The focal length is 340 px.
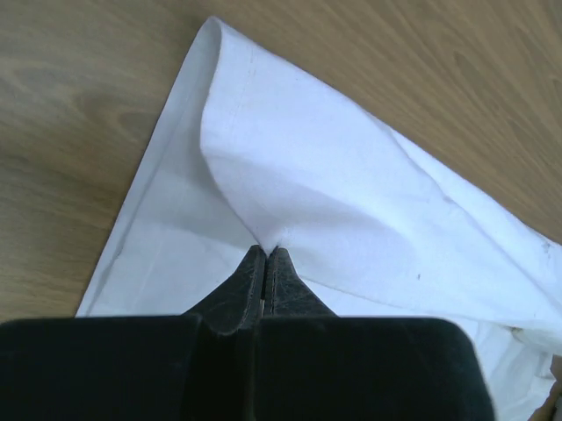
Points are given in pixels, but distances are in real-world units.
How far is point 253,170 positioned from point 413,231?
155mm

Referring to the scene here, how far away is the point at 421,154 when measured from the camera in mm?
287

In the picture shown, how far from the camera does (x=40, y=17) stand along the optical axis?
0.499 feet

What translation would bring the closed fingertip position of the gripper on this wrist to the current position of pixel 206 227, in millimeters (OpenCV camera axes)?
(-41, -9, 60)

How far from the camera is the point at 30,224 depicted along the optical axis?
16.5cm

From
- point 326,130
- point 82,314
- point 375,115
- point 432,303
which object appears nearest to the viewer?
point 82,314

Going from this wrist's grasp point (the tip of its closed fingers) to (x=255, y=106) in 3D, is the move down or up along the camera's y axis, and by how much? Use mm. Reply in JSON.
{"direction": "up", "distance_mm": 82}

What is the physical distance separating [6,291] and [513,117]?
438 millimetres

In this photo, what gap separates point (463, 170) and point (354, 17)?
18.1 centimetres

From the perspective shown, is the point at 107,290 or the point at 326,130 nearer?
the point at 107,290

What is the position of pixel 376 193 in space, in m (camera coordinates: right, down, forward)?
(0.071, -0.017, 0.264)

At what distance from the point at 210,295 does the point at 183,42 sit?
0.151 m

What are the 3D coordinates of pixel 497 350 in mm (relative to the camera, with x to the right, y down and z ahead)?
(271, 171, 430)

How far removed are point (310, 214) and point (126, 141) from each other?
125 millimetres

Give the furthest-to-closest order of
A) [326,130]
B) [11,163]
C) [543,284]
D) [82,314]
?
1. [543,284]
2. [326,130]
3. [82,314]
4. [11,163]

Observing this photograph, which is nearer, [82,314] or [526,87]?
[82,314]

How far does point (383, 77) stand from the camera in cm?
25.5

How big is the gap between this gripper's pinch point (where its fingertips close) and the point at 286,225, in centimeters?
8.4

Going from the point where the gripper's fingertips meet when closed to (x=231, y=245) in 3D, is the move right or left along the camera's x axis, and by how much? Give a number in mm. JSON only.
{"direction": "left", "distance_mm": 27}

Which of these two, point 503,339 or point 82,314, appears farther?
point 503,339

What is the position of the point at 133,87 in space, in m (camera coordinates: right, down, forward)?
(-0.077, -0.066, 0.176)

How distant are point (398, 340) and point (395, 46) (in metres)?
0.272

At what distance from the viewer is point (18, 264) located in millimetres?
166

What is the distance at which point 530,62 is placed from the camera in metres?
0.347

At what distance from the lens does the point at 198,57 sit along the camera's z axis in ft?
0.617

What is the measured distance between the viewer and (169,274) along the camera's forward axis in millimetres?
204

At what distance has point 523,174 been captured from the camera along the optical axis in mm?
383
